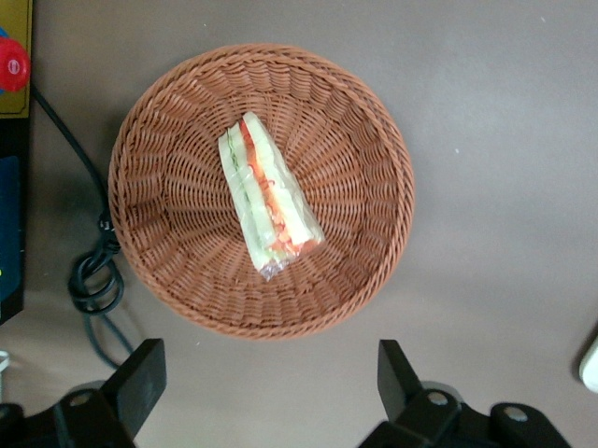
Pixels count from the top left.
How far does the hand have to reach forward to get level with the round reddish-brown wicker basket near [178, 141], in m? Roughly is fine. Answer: 0.23 m
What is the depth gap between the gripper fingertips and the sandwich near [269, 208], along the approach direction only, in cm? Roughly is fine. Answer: 14 cm
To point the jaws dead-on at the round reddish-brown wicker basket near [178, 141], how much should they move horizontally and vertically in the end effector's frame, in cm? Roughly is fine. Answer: 11 cm left / 11 cm up
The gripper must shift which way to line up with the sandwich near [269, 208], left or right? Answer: left
